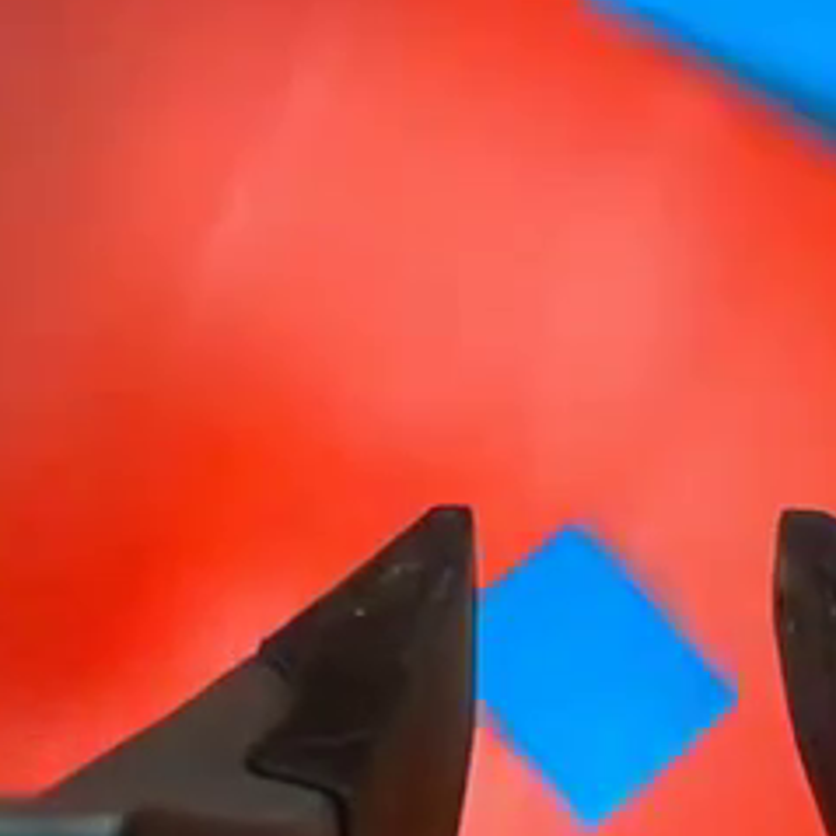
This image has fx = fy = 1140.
Prompt: I'm curious, is the small blue block at pixel (589, 673) narrower than 2 inches? Answer yes or no.
Response: Yes

Prompt: Must the small blue block at pixel (589, 673) go left or right to be in the horizontal centre of the picture?
Response: left

